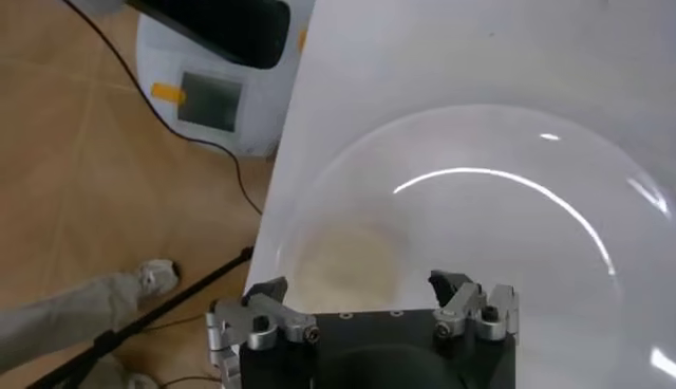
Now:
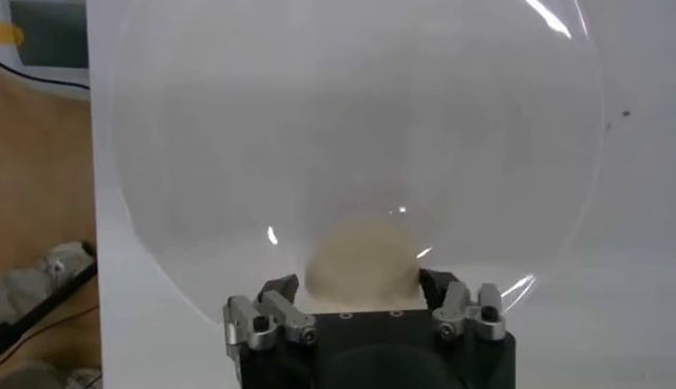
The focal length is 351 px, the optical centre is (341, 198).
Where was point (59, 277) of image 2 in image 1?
[149, 289]
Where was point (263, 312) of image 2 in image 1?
on the gripper
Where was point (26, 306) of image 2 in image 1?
[120, 308]
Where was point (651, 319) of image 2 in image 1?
out of view
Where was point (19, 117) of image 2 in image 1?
[158, 149]
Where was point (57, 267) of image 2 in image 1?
[149, 280]
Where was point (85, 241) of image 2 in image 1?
[175, 262]
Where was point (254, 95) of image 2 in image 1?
[384, 253]
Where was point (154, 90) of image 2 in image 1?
[308, 233]
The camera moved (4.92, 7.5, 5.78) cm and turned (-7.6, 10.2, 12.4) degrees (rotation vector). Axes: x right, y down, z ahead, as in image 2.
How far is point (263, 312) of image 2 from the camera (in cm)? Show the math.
Match in image 1: it moves with the camera, so can't triangulate
Depth by eye ≈ 16.7 cm
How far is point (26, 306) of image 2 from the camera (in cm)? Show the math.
Match in image 1: (120, 308)
Lens distortion: small
With the camera's turn undone = (120, 308) rotated by (7.6, -10.2, -12.4) degrees = (62, 325)
Shift in x = 62 - 26 = 36 px
Pixels from centre = 62 - 341 = -279 px
Depth = (focal length × move right - pixels from centre × move ahead) / shift = (351 × 4.92 - (-279) × 5.78) / 36 = (1726.92 - (-1612.62)) / 36 = 3339.54 / 36 = 92.8 cm
